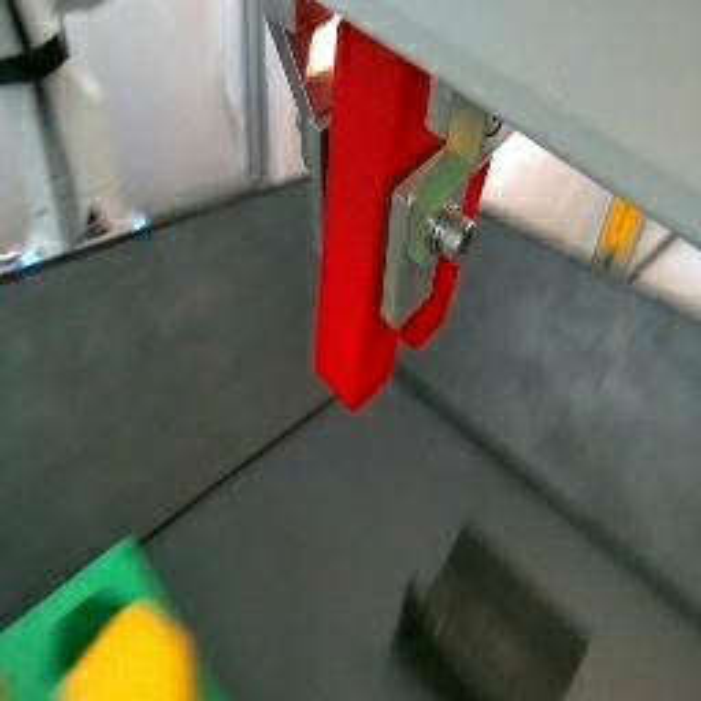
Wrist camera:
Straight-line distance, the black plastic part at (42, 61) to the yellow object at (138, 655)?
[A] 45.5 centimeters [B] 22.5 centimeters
[A] 45.5 centimeters
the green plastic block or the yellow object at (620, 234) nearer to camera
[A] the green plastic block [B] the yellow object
[A] the green plastic block
